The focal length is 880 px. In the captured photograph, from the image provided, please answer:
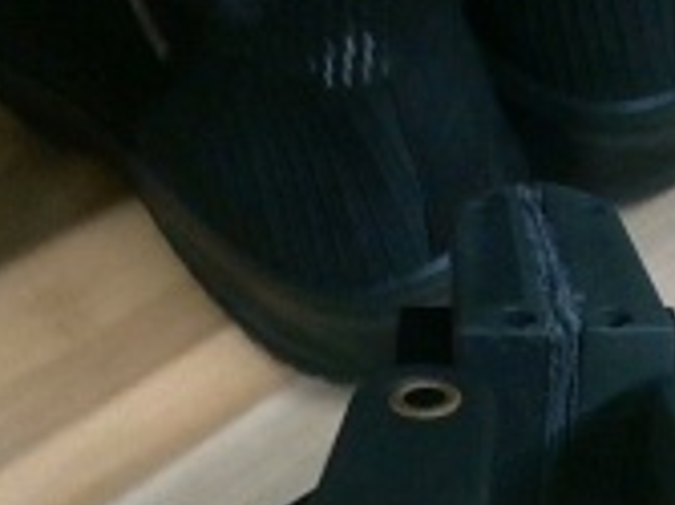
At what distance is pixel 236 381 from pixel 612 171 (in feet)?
0.39

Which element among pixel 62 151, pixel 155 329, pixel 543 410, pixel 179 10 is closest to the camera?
pixel 543 410

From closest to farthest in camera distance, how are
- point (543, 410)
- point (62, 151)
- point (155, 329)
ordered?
point (543, 410), point (155, 329), point (62, 151)

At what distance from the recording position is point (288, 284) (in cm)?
20.6

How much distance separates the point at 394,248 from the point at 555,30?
76 millimetres

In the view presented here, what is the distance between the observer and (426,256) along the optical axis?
195mm

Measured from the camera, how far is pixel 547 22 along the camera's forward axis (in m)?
0.22

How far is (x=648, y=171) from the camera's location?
0.790ft

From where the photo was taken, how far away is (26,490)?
0.743 ft

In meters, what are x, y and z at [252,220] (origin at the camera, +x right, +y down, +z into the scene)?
(-0.018, -0.007, 0.202)

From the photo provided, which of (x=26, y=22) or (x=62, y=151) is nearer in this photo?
(x=26, y=22)

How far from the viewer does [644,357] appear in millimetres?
72

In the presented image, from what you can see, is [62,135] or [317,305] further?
[62,135]

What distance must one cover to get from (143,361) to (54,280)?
38 mm

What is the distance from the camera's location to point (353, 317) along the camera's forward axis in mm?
204

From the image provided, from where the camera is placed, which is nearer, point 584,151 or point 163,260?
point 584,151

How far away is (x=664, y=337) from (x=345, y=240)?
0.13 metres

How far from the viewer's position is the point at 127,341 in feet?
0.82

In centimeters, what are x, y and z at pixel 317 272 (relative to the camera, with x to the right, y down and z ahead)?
(-0.4, 0.4, 20.1)

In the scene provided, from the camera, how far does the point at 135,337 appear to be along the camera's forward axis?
250 mm

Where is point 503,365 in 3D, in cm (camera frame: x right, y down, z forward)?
(1.4, 1.0, 7.5)

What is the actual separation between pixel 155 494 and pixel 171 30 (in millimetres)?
118
